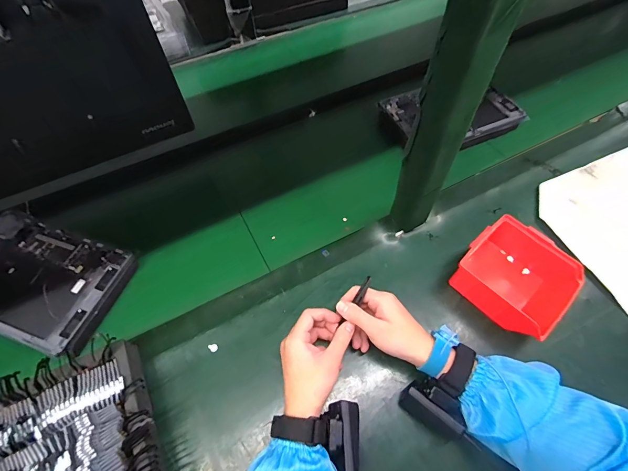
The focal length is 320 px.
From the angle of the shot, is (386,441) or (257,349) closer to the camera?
(386,441)

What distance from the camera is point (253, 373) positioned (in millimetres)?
435

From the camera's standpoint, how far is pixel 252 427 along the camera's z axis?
401mm

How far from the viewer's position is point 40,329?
451 mm

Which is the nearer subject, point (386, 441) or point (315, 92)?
point (386, 441)

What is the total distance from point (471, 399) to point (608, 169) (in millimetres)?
530

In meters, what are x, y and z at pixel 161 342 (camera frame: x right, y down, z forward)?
(-0.207, 0.146, 0.441)

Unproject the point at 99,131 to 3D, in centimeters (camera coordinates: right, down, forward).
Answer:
(-32.5, -15.7, 49.0)

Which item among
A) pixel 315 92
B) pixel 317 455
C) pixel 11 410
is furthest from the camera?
pixel 315 92

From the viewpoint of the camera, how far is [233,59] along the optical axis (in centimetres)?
87.3

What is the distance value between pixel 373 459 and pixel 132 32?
62.9 centimetres

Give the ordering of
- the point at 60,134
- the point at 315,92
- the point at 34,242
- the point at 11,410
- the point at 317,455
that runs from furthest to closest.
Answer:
the point at 315,92 → the point at 34,242 → the point at 60,134 → the point at 11,410 → the point at 317,455

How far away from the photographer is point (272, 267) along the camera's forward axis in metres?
0.51

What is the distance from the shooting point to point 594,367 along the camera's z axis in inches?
16.77

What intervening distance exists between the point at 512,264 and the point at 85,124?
680mm

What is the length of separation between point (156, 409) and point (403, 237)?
1.402 ft

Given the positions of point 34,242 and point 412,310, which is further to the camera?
point 34,242

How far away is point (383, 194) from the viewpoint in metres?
0.58

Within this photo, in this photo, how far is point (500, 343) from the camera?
44.5 centimetres

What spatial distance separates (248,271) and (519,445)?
395 millimetres

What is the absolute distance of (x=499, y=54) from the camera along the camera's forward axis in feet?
0.96

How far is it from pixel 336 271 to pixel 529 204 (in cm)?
35.9

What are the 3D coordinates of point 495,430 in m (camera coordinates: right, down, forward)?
(0.190, 0.204, 0.338)
